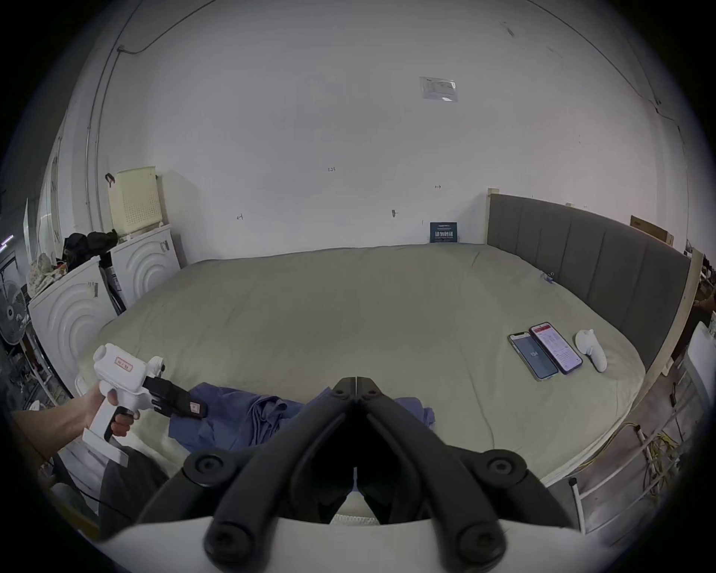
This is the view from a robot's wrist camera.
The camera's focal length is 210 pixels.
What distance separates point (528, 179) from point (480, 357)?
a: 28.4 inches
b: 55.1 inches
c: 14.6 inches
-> b
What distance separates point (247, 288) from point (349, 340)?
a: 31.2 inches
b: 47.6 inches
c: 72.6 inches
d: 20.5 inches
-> d
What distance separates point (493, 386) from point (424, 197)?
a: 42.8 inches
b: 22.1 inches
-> a
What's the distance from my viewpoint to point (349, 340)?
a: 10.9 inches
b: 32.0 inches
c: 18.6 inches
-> c
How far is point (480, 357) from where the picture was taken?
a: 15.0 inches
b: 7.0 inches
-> a
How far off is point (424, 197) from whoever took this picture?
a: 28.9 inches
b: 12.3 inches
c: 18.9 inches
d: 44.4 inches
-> d
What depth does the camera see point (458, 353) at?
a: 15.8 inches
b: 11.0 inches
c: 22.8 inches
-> a
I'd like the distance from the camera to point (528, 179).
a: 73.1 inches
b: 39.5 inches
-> b
